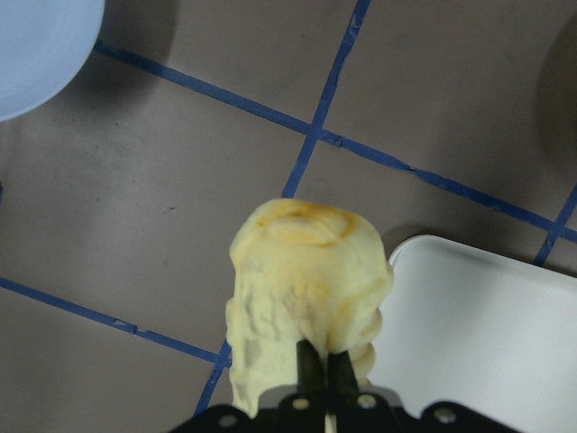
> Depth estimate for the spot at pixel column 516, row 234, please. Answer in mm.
About 378 millimetres
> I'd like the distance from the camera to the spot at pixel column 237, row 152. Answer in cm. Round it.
About 36 centimetres
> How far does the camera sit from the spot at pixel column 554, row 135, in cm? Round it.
About 36 centimetres
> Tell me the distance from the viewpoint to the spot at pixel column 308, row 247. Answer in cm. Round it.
About 16 centimetres
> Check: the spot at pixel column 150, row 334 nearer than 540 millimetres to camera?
Yes
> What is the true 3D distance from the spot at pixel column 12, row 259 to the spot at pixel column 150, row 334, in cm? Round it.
About 14 centimetres
